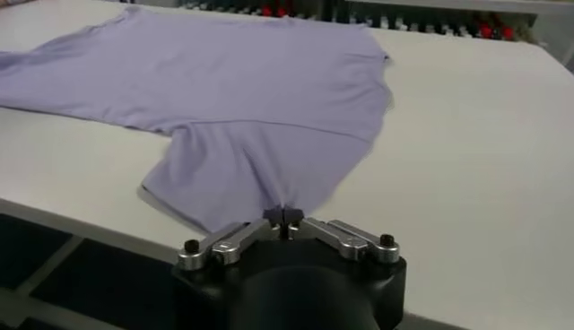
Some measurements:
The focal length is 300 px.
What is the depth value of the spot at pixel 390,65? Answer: 44.0 cm
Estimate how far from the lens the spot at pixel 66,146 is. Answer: 29.4 cm
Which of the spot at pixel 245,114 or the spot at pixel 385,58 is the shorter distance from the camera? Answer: the spot at pixel 245,114
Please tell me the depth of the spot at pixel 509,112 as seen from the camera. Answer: 35.3 cm
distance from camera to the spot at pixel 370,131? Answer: 32.1 cm
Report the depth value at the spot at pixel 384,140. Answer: 31.1 cm
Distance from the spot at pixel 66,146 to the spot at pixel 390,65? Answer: 42.0 cm
